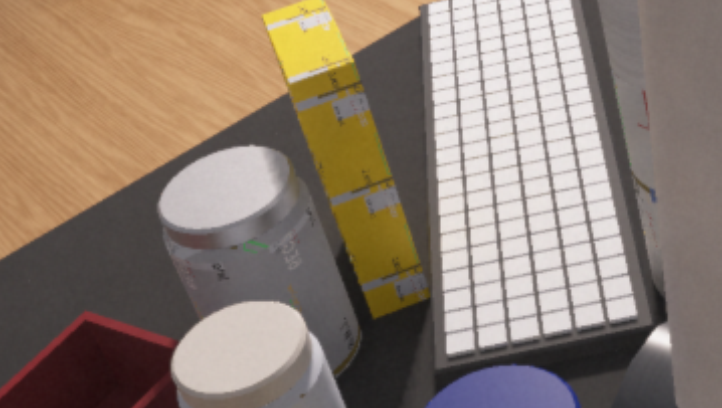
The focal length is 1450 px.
pixel x=131, y=304/pixel x=244, y=276 farther from lens - Pixel x=131, y=304
measured depth of pixel x=477, y=55 - 109 cm
est. distance the keyboard at x=523, y=185 to pixel x=131, y=304 - 27 cm
